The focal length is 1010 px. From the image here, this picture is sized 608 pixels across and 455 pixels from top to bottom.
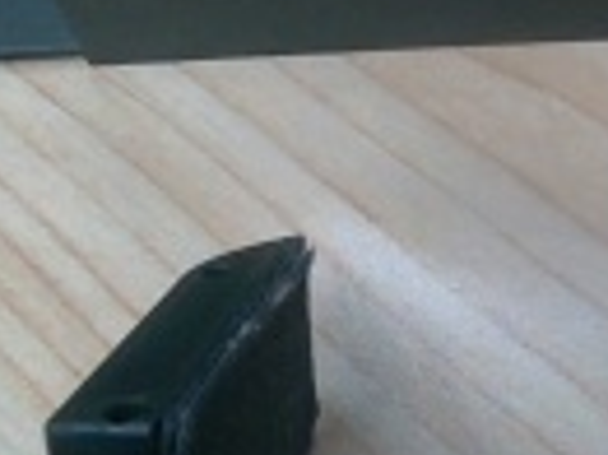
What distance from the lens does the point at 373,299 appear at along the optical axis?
116 mm

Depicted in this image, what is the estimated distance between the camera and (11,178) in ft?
0.441

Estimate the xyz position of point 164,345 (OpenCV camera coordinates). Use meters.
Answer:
(-0.009, 0.008, 0.073)

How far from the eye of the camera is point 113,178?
132mm

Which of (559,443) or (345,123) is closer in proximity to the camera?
(559,443)

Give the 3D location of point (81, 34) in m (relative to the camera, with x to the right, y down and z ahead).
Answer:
(-0.027, -0.024, 0.136)

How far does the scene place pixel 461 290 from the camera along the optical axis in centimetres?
11.4

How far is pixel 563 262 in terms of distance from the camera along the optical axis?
0.114m

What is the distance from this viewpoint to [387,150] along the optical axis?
0.127 meters

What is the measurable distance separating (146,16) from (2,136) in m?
0.024

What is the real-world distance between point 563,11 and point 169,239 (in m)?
0.056

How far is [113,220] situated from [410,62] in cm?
4.2

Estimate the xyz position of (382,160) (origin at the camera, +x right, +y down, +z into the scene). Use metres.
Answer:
(0.010, -0.008, 0.126)

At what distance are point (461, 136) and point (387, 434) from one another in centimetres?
4.0

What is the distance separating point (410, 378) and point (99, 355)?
0.035m

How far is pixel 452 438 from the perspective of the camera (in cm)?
10.5

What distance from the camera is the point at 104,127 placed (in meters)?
0.136

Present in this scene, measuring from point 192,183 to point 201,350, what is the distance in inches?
2.31

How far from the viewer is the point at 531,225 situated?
4.62 inches
